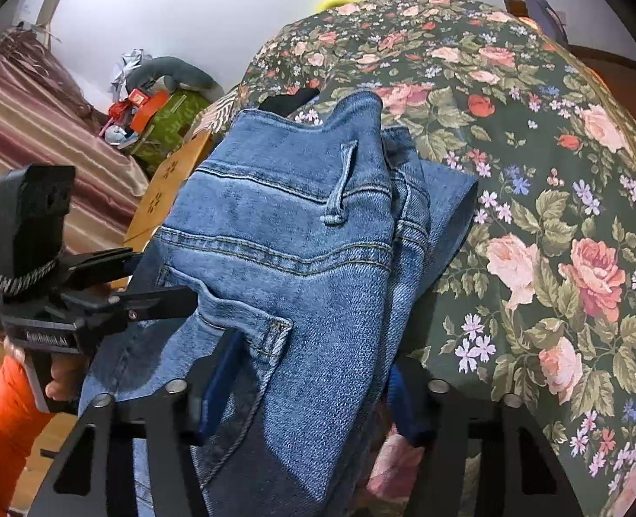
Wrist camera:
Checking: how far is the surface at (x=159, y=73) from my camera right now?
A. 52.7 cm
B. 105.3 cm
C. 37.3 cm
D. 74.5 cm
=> B
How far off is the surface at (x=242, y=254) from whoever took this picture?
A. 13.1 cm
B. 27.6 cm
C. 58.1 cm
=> A
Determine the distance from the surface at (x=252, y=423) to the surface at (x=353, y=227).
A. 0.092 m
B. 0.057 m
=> A
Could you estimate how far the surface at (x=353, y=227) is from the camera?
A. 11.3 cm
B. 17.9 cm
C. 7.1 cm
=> A
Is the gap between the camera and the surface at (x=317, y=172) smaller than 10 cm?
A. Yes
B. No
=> B
